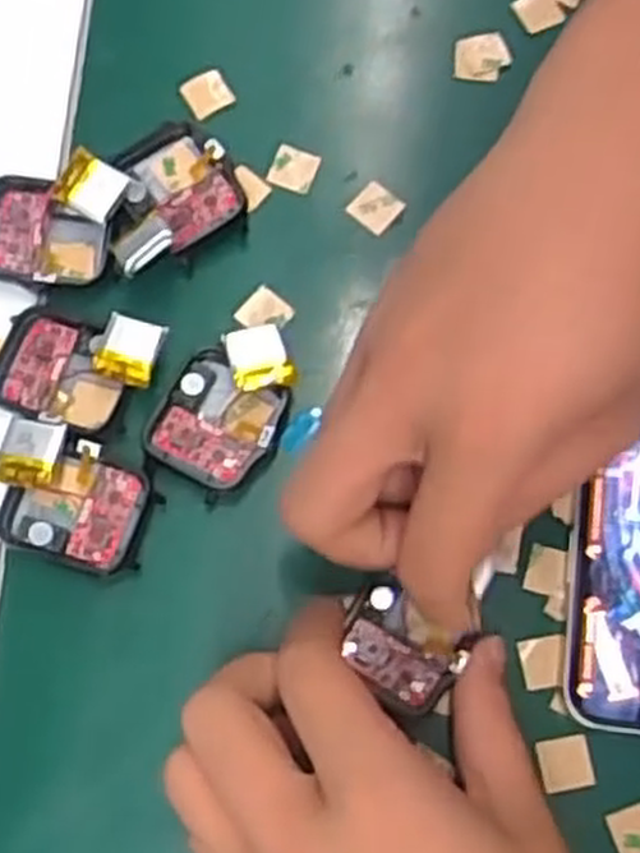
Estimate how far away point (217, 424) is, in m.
0.317
